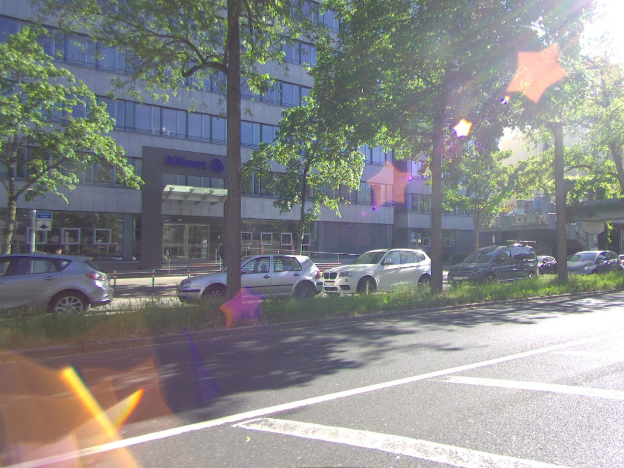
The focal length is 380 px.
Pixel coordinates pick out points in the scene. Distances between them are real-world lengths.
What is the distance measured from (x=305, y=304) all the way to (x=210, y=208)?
73.6 ft

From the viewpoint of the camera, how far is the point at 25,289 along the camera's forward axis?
823 cm

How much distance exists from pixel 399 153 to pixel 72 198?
21.5 m

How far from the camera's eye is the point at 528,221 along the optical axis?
3176 centimetres

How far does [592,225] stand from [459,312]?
38.5 metres

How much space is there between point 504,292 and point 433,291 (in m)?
2.62

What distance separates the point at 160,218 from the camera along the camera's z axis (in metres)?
28.3

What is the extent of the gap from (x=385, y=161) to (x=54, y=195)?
88.0ft

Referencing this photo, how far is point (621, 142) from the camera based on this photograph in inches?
746

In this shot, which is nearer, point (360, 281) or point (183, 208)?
point (360, 281)

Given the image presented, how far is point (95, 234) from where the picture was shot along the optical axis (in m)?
28.5

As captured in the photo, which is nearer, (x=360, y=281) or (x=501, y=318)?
(x=501, y=318)

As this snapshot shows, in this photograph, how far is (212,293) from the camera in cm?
955

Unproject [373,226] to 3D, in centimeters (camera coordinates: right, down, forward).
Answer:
(595, -68, 3663)

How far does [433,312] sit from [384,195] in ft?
94.6

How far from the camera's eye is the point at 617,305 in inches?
375

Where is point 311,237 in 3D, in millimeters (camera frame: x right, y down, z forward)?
(-10, 327, 34298)

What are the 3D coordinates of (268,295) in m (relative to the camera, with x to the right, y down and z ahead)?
(-1.03, 1.42, 9.26)

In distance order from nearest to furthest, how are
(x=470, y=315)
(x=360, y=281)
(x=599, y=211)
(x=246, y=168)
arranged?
1. (x=470, y=315)
2. (x=360, y=281)
3. (x=246, y=168)
4. (x=599, y=211)

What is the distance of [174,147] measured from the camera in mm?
28580

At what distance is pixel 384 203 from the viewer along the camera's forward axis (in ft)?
121

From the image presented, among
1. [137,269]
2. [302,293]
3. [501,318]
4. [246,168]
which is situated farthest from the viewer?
[137,269]

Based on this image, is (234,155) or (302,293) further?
(302,293)
